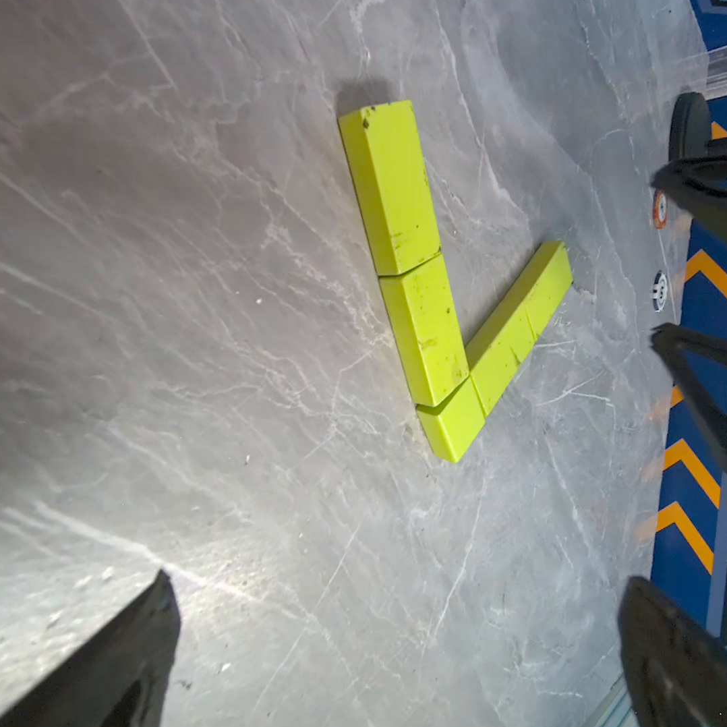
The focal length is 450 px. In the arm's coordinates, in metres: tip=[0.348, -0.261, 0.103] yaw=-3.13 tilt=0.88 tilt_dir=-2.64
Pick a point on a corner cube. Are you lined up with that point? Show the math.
Corner cube: pixel (452, 418)
Where the gripper would land, going straight down: (216, 489)
Offset right in the picture ≈ 0.110 m
Offset up in the picture ≈ 0.006 m
Picture right, in the arm's axes = (cos(yaw), sin(yaw)) = (cos(-3.13), sin(-3.13)) = (-1.000, -0.012)
Picture up, in the arm's axes = (-sin(yaw), cos(yaw)) = (0.012, -1.000)
Move = offset right × picture right + offset up × picture up = 0.110 × (-1.000, -0.012) + 0.006 × (0.012, -1.000) = (-0.110, -0.007) m
Goal = tip + move = (0.348, -0.261) + (-0.110, -0.007) = (0.238, -0.268) m
Length of the move = √((-0.110)² + (-0.007)²) = 0.110 m
Lined up (within 0.02 m)? 0.110 ≥ 0.02, so no
